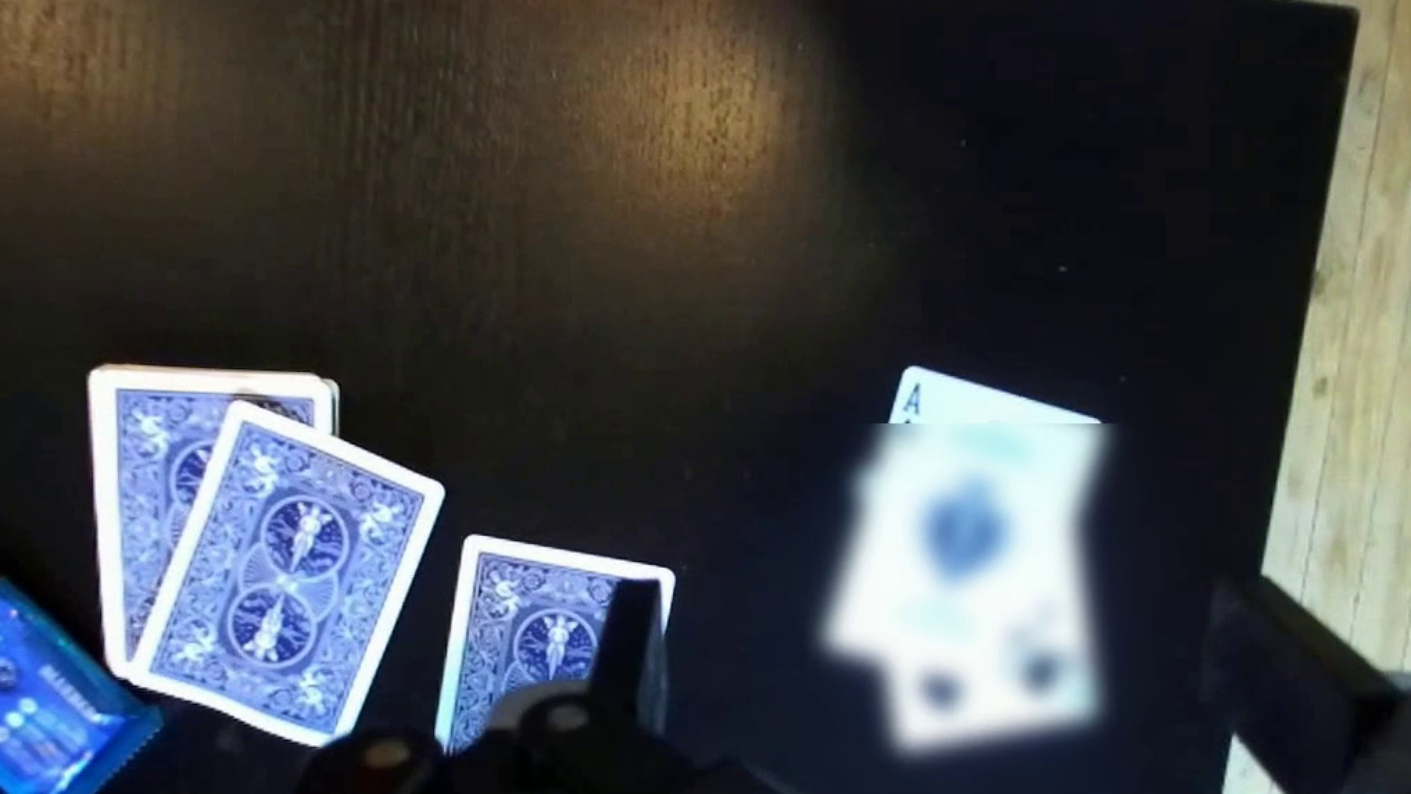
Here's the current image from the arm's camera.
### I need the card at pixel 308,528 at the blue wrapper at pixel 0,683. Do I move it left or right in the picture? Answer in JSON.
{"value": "left"}

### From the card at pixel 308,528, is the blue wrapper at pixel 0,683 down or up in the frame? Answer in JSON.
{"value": "down"}

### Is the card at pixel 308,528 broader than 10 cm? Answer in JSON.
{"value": false}

